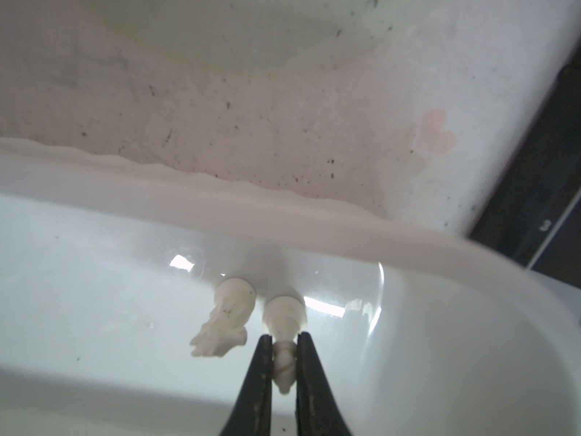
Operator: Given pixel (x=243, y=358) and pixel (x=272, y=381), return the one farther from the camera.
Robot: Pixel (x=243, y=358)
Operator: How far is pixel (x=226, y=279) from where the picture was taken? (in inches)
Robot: 4.3 inches
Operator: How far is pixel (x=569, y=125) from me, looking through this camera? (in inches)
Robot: 3.2 inches
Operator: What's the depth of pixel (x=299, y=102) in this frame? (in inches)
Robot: 3.6 inches
